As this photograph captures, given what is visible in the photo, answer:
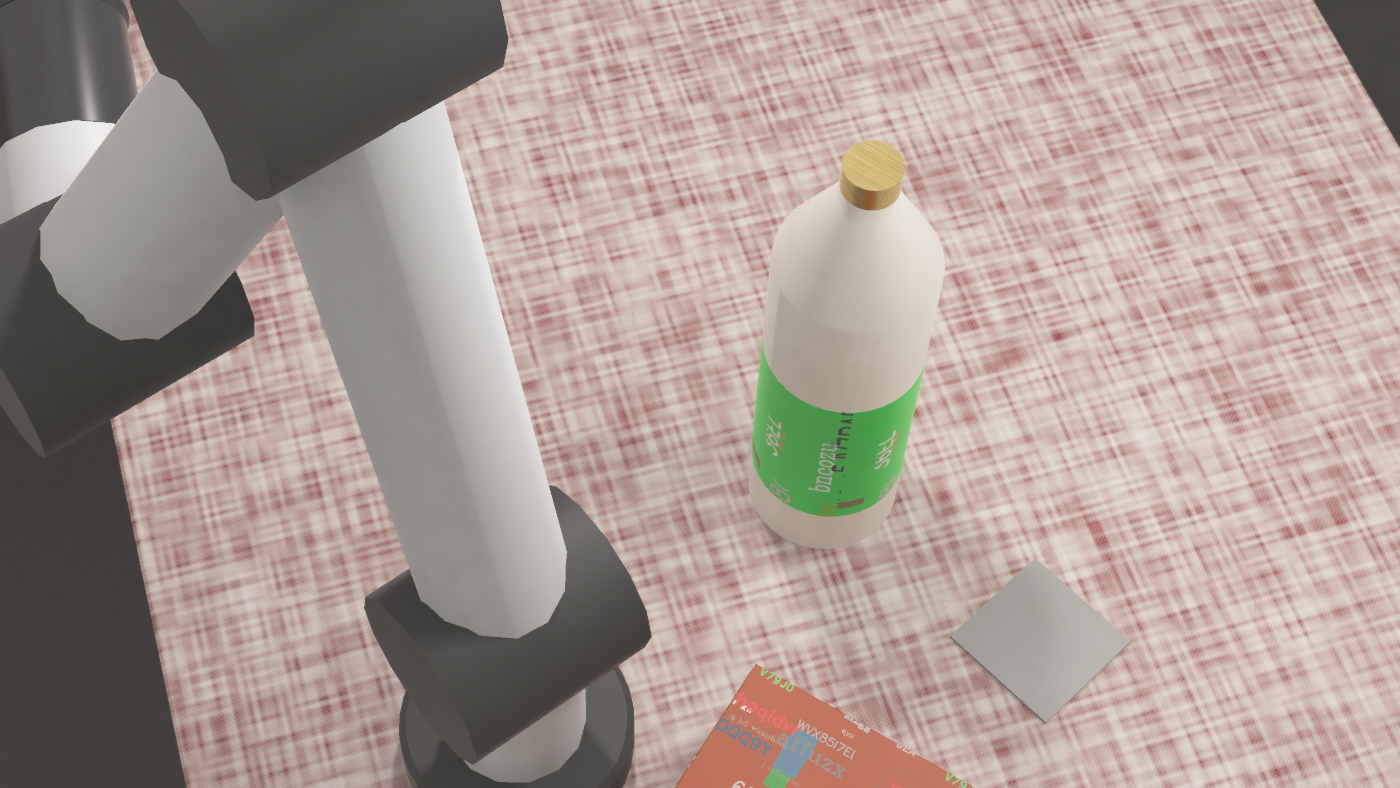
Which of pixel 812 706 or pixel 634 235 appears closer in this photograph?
pixel 812 706

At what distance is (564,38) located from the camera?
4.945 ft

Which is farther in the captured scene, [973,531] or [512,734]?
[973,531]

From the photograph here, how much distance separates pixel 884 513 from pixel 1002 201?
252 mm

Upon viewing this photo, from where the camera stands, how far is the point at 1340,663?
1.29 metres

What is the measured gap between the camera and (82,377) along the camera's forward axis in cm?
94.2

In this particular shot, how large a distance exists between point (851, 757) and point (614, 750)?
0.13 m

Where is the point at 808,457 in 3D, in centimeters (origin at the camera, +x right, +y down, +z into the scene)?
(5.9, 3.5, 122.8)

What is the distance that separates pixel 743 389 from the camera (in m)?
1.37

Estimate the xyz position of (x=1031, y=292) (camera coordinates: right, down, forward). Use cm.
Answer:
(20.8, -6.4, 141.3)

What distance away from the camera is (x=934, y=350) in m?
1.39

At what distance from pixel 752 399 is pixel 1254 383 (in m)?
0.31

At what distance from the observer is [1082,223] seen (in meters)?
1.44

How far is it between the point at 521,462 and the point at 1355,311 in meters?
0.65

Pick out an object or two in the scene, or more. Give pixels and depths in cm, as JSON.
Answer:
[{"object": "tile", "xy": [1040, 640], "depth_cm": 128.5}]

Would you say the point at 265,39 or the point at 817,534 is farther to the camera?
the point at 817,534

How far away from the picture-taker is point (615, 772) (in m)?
1.20

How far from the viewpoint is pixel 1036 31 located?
152.4 cm
